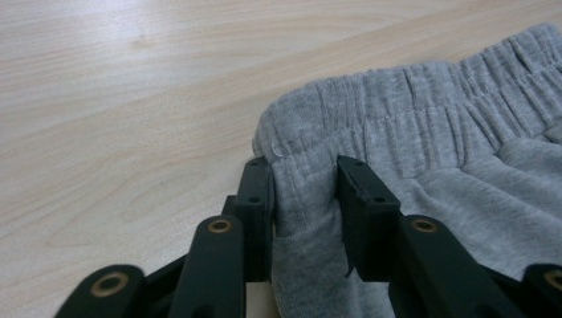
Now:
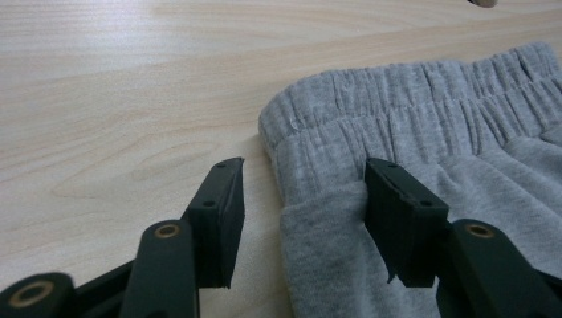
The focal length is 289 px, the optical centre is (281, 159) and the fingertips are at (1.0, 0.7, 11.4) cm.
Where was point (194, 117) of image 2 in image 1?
[179, 149]
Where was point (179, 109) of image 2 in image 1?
[164, 143]
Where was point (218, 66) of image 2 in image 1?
[199, 94]
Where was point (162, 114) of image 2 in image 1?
[147, 151]
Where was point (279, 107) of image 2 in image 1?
[263, 130]
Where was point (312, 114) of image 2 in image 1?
[298, 139]
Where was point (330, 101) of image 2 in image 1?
[318, 122]
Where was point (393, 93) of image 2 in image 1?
[369, 103]
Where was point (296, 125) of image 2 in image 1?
[279, 151]
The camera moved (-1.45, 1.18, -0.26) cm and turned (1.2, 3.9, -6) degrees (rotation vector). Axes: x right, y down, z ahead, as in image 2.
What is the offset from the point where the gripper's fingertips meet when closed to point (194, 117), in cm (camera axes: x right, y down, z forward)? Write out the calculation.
In image 1: (179, 149)
Lens distortion: small
With the camera's turn undone = (179, 149) rotated by (-1.2, -3.9, 6) degrees = (158, 143)
Parallax in x = 158 − 194 = -36 px
Pixels from centre = 158 − 281 = -123 px
Depth = (focal length × move right − pixels from centre × move ahead) ÷ parallax = (289 × (-1.45) − (-123) × (-0.26)) ÷ (-36) = (-419.05 − 31.98) ÷ (-36) = -451.03 ÷ (-36) = 12.5 cm
Right of the camera = (x − centre x) × depth ÷ focal length = (194 − 281) × 12.5 ÷ 289 = -3.8 cm
Down from the camera = (y − centre y) × depth ÷ focal length = (117 − 159) × 12.5 ÷ 289 = -1.8 cm
From the fingertips = (right, down, depth) − fingertips = (-3.8, -1.8, 12.5) − (1.0, 0.7, 11.4) = (-4.8, -2.5, 1.1) cm
Between the fingers? no
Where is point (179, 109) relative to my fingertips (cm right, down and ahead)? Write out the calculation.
In image 1: (164, 143)
Lens distortion: small
With the camera's turn undone = (164, 143) rotated by (-1.2, -3.9, 6) degrees = (143, 135)
Parallax in x = 143 − 179 = -36 px
Pixels from centre = 143 − 281 = -138 px
Depth = (focal length × move right − pixels from centre × move ahead) ÷ parallax = (289 × (-1.45) − (-138) × (-0.26)) ÷ (-36) = (-419.05 − 35.88) ÷ (-36) = -454.93 ÷ (-36) = 12.6 cm
Right of the camera = (x − centre x) × depth ÷ focal length = (179 − 281) × 12.6 ÷ 289 = -4.4 cm
Down from the camera = (y − centre y) × depth ÷ focal length = (109 − 159) × 12.6 ÷ 289 = -2.2 cm
From the fingertips = (right, down, depth) − fingertips = (-4.4, -2.2, 12.6) − (1.0, 0.7, 11.4) = (-5.4, -2.9, 1.2) cm
Between the fingers? no
